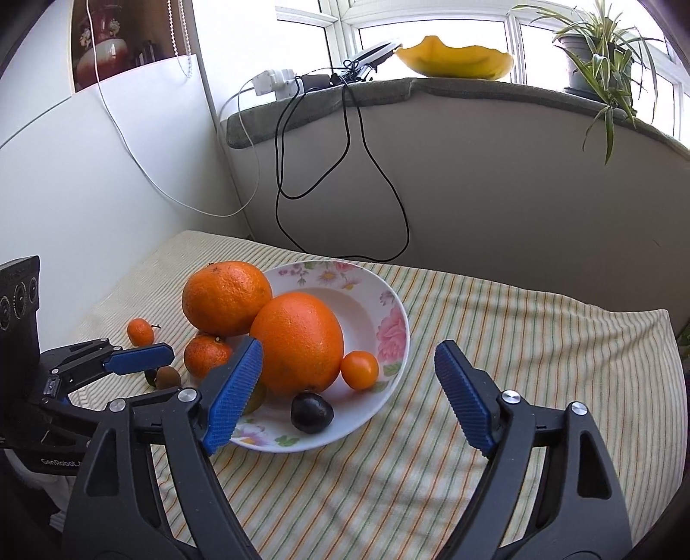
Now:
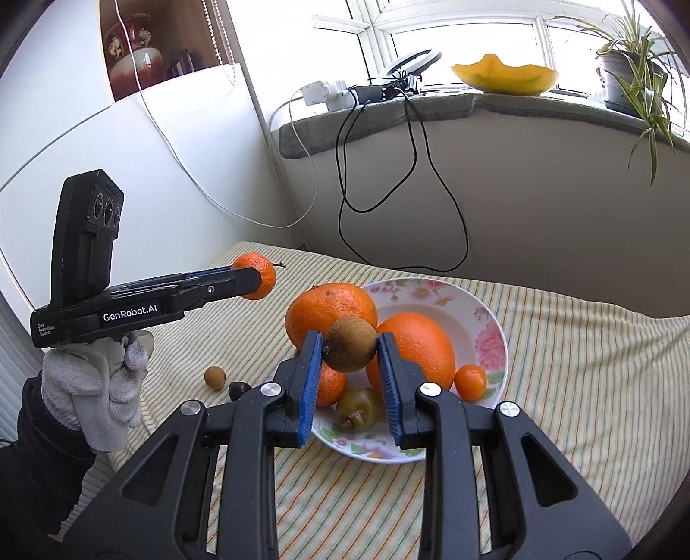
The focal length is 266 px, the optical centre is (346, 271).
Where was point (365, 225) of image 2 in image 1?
[301, 213]
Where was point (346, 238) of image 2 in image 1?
[283, 226]
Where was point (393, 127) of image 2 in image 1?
[331, 113]
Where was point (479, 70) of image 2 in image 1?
[420, 53]
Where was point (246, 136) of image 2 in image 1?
[197, 126]
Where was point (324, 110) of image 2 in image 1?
[272, 100]
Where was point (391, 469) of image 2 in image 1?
[278, 458]
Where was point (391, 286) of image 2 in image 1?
[299, 269]
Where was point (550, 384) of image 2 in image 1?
hidden
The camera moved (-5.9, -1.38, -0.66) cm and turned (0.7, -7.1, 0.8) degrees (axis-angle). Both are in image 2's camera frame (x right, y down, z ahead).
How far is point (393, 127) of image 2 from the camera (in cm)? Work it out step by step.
Same point in image 1: (331, 113)
Lens distortion: too large to triangulate
Estimated depth: about 38.7 cm
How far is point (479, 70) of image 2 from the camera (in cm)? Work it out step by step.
Same point in image 1: (420, 53)
Lens distortion: too large to triangulate
Estimated depth: about 25.8 cm
